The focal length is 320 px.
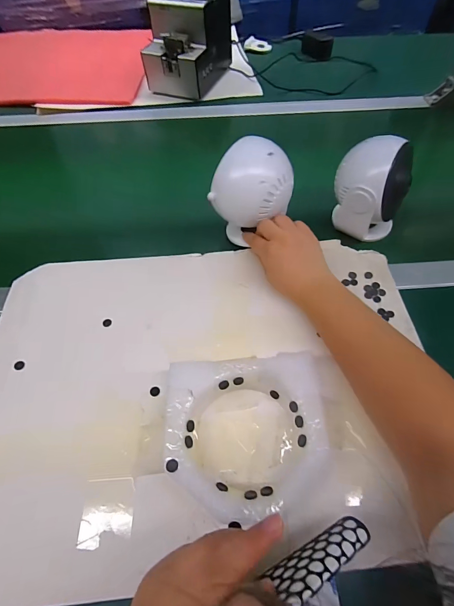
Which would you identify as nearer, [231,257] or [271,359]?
[271,359]

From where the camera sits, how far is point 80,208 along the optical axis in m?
1.463

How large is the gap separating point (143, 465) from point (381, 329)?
0.263m

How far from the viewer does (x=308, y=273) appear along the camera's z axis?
1.170ft

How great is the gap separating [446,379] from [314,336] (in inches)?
4.83

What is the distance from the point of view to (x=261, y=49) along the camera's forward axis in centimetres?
82.3

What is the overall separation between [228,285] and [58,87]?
2.906ft

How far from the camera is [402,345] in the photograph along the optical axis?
295 millimetres

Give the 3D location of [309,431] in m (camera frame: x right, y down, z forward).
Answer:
(0.073, 0.114, 0.288)

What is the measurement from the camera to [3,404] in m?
0.342

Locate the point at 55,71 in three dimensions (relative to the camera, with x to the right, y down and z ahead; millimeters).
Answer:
(-479, -649, 890)

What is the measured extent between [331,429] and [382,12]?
3.881 ft

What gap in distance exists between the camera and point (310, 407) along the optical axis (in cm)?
29.8

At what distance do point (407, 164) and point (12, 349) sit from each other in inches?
20.82

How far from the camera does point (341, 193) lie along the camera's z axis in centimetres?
41.5

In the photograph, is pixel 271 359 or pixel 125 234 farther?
pixel 125 234

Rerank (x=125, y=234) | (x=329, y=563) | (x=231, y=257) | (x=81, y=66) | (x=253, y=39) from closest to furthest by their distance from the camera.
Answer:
(x=329, y=563), (x=231, y=257), (x=253, y=39), (x=81, y=66), (x=125, y=234)

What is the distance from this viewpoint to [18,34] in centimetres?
88.0

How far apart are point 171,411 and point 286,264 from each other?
7.83 inches

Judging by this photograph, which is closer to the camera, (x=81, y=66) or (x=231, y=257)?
(x=231, y=257)

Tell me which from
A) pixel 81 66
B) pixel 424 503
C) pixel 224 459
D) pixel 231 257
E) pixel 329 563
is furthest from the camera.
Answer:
pixel 81 66

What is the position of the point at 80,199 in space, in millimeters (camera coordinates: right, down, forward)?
(-666, -470, 1460)

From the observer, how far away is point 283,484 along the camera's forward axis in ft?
0.892
